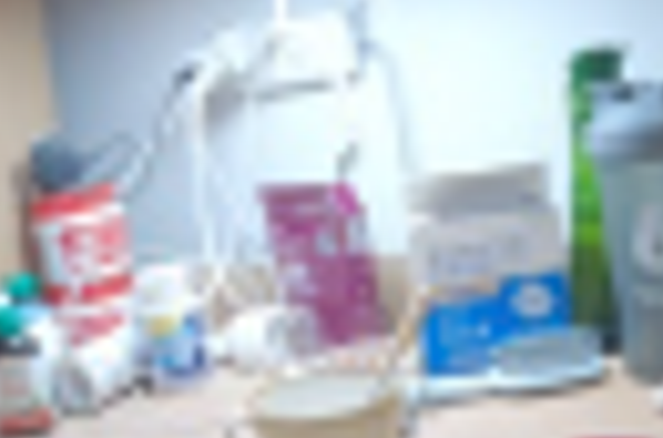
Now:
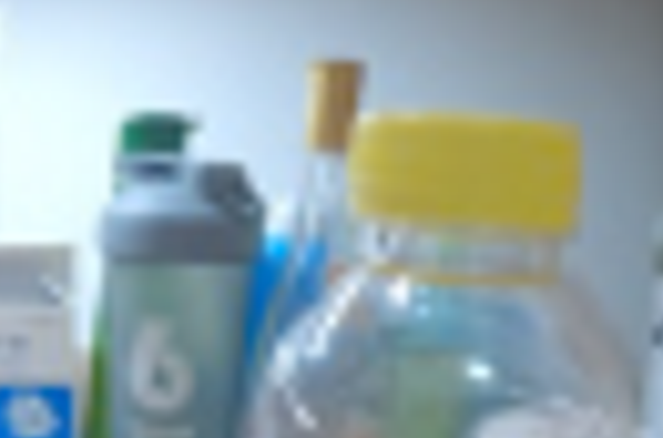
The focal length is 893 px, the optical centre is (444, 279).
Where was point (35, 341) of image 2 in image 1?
[531, 238]
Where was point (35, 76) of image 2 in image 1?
[439, 30]
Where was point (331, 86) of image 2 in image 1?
out of view
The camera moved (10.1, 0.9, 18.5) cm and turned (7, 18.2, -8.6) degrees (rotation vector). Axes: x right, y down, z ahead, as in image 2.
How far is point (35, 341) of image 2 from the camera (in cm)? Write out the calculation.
In image 1: (531, 238)
Lens distortion: too large to triangulate
Estimated depth ≈ 53.3 cm
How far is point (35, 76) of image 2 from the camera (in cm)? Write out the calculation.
In image 1: (439, 30)
Lens distortion: too large to triangulate
Estimated depth ≈ 73.6 cm
